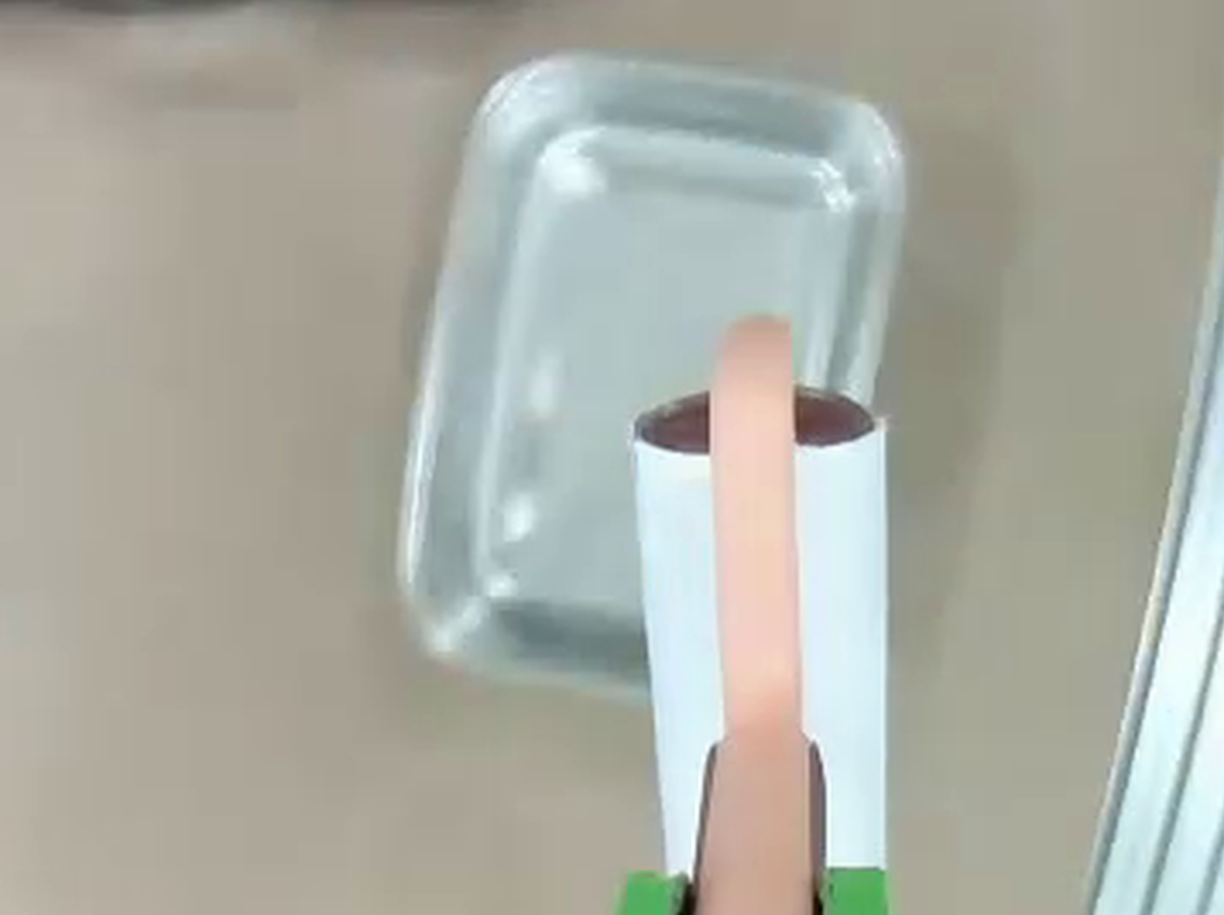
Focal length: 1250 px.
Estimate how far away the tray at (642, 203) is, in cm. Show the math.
Real span ≈ 18.7 cm
Edge pixels: (596, 686), (702, 71)
Span in pixels = sqrt((702 - 596)^2 + (686 - 71)^2) = 624 px
Depth = focal length * real span / span in pixels = 1250 * 18.7 / 624 = 37.5 cm
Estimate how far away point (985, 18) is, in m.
0.388
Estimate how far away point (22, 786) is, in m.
0.436
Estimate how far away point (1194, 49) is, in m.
0.388
